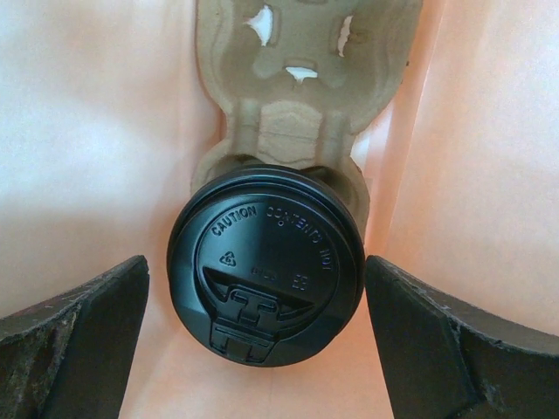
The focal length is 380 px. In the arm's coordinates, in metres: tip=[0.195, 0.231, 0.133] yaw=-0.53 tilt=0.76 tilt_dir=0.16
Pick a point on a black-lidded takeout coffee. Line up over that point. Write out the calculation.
Black-lidded takeout coffee: at (267, 262)
Going straight down, the gripper lands at: (255, 263)
Gap right in the image ≈ 0.004 m
Gap up in the image ≈ 0.000 m
Image right, in the arm's axes = (cos(yaw), sin(yaw)) = (cos(-0.53), sin(-0.53)) = (0.863, -0.506)
Image up, in the arm's axes = (-sin(yaw), cos(yaw)) = (0.506, 0.863)
Move = gap right × image right + gap up × image up = 0.004 × (0.863, -0.506) + 0.000 × (0.506, 0.863) = (0.003, -0.002) m
Goal = tip + move = (0.195, 0.231) + (0.003, -0.002) = (0.198, 0.229) m
Length of the move = √(0.003² + (-0.002)²) = 0.004 m
Lined up to begin with (within 0.02 m)? 0.004 < 0.02, so yes
